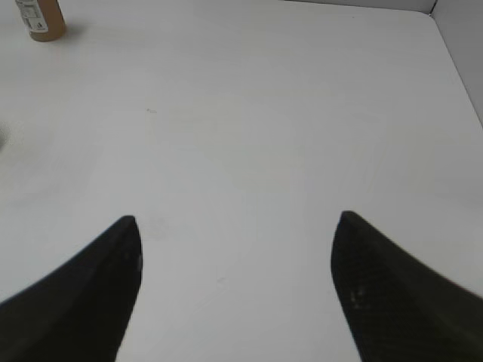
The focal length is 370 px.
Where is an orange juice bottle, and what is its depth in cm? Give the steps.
Pixel: (40, 18)
Endpoints: (24, 24), (60, 11)
Size in the image = √((60 - 24)² + (24 - 11)²) = 38 px
Actual size ≈ 5.0 cm
Depth = focal length × actual size / size in the image = 370 × 5.0 / 38 = 48.7 cm
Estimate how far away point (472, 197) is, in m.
0.39
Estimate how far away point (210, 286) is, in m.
0.32
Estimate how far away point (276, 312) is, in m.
0.31
